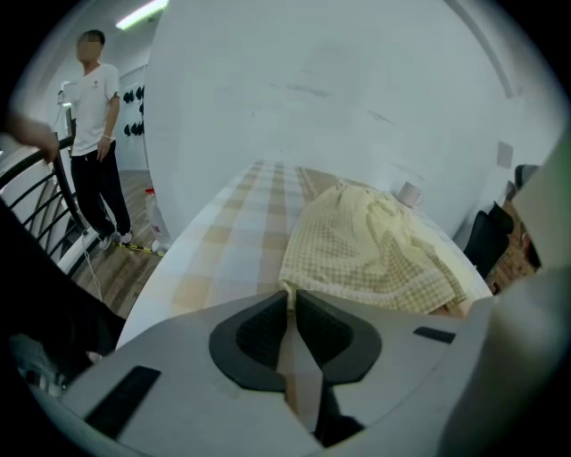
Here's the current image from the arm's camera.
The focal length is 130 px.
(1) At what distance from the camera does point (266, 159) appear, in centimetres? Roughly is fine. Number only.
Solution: 48
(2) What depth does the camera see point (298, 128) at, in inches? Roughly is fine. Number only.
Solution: 16
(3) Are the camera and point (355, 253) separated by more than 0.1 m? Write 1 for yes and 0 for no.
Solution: 1
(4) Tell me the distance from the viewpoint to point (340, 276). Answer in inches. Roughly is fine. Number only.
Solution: 5
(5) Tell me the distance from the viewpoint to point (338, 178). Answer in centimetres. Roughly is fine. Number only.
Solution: 48
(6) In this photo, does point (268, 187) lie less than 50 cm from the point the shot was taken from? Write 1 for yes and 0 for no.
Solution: 1
